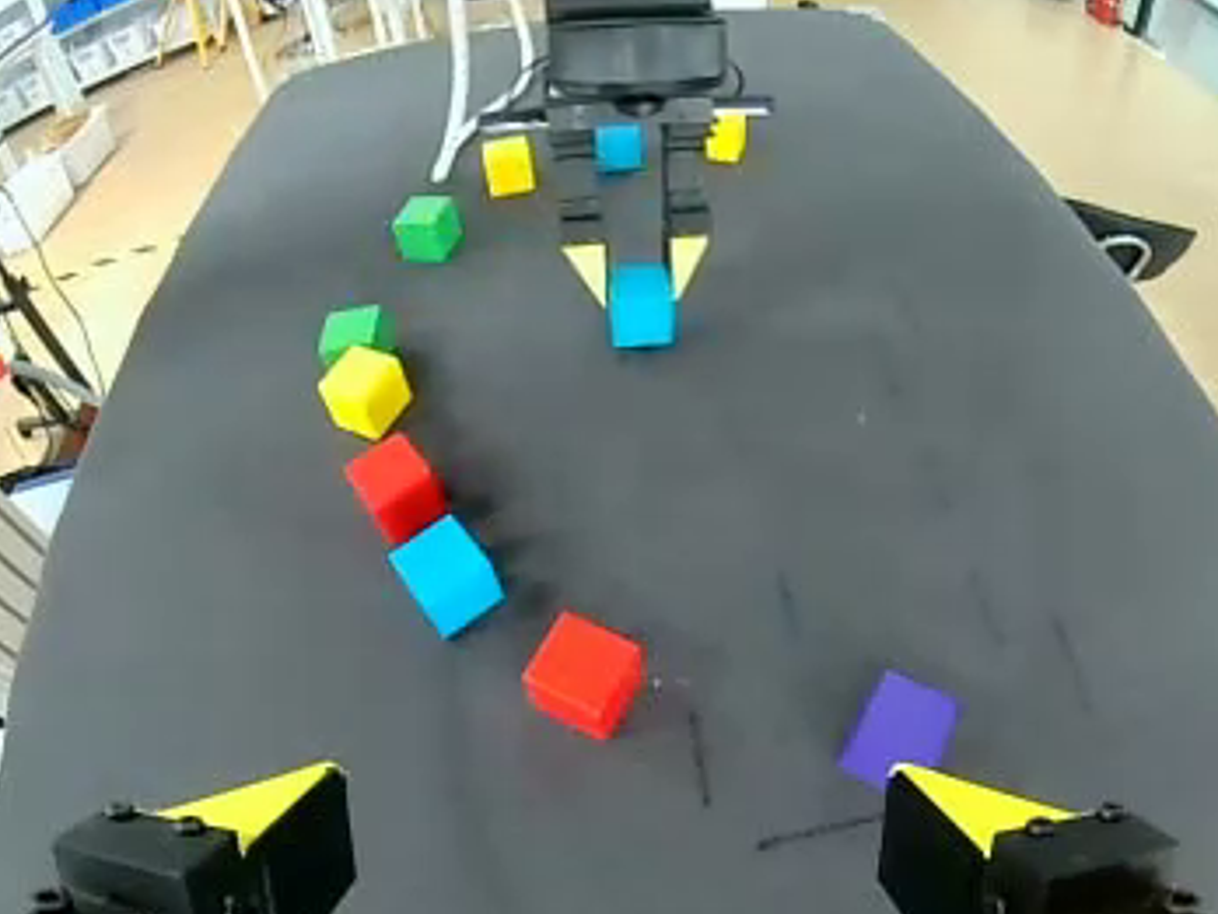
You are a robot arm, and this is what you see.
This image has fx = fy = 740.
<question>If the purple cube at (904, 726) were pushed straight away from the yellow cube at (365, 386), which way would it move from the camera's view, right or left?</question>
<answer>right</answer>
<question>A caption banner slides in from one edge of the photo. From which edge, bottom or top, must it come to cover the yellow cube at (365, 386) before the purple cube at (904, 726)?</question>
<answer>top</answer>
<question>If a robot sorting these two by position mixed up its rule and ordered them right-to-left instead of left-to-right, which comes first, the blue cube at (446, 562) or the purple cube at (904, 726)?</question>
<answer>the purple cube</answer>
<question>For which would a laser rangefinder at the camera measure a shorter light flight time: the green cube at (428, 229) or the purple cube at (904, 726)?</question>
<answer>the purple cube</answer>
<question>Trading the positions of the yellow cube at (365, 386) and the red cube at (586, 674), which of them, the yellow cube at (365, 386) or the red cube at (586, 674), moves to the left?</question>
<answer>the red cube</answer>
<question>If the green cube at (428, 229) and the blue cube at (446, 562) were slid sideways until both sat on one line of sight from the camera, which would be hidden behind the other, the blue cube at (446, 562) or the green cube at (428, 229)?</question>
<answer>the green cube</answer>
